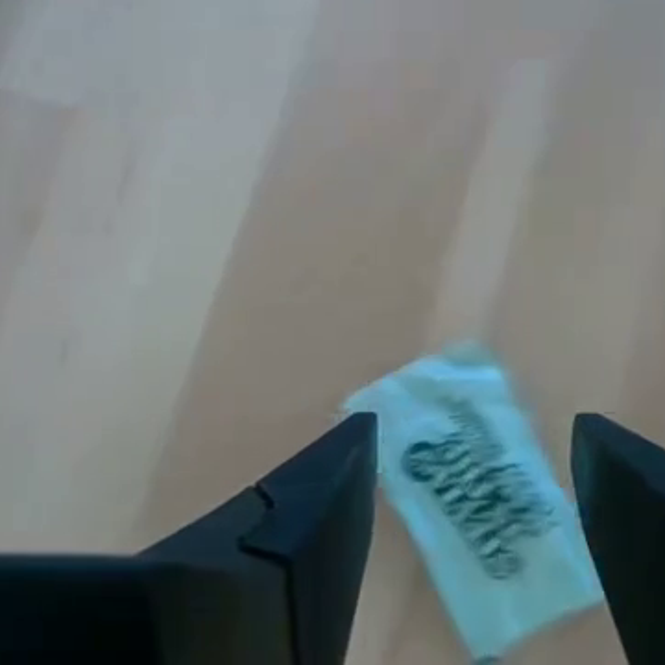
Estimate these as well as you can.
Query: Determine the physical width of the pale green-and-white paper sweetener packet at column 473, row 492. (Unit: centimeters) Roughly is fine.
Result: 3cm
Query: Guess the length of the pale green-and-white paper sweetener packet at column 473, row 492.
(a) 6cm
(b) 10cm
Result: a
